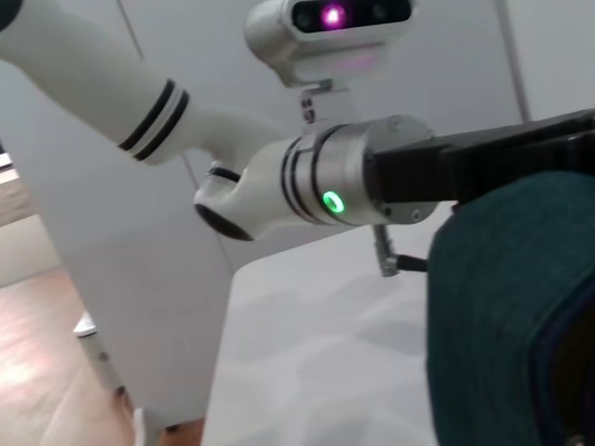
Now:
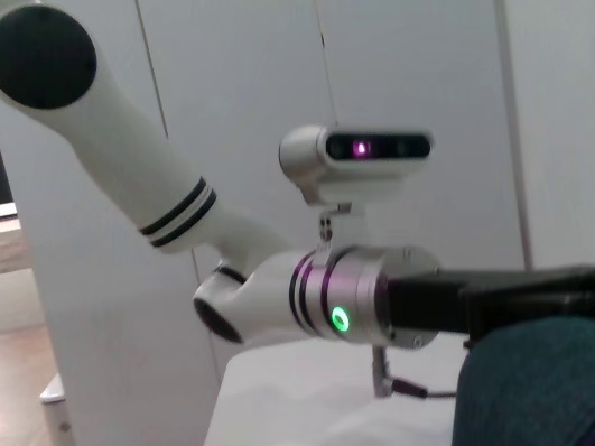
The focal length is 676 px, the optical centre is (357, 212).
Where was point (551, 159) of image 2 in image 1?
[540, 15]
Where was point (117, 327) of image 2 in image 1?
[131, 255]
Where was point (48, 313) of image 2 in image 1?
[62, 251]
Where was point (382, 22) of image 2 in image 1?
out of view
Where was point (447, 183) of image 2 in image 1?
[436, 59]
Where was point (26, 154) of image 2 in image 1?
[2, 97]
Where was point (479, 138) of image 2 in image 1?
[462, 5]
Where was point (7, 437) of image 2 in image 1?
[52, 373]
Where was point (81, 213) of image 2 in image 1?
[71, 148]
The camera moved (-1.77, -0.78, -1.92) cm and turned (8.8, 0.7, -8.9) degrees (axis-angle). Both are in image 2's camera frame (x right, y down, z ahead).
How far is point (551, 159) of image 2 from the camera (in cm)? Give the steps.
In image 1: (540, 15)
Lens distortion: small
Without the rotation = (540, 15) rotated by (-8.8, -0.7, 8.9) degrees = (546, 152)
Parallax in y = 152 - 159 = -7 px, too small to triangulate
Depth by eye ≈ 121.6 cm
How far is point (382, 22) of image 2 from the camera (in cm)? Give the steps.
In image 1: out of view, so can't triangulate
Depth by eye ≈ 139.4 cm
